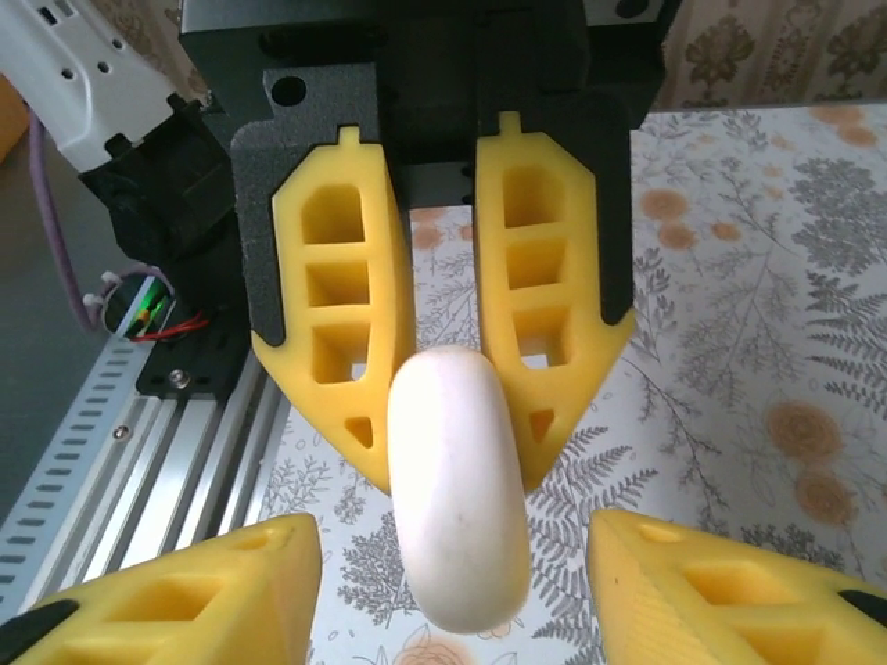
[request] Can you tell how far the floral cloth at 738,421 is from the camera? Give it in mm.
[reply] Around 327 millimetres
[request] Determine whether the floral cloth at 738,421 is positioned to the right of the gripper in the frame. Reply YES or NO.
[reply] YES
